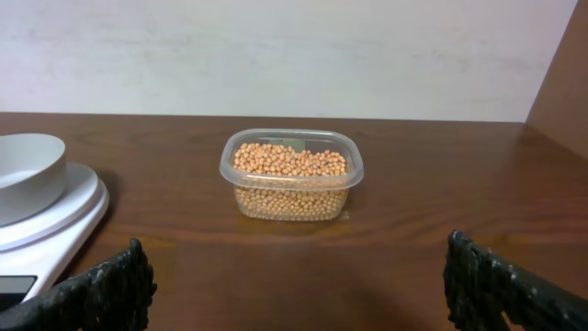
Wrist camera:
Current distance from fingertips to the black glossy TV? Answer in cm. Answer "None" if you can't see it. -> None
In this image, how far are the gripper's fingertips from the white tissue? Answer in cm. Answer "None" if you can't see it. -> None
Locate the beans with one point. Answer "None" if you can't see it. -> 291,160
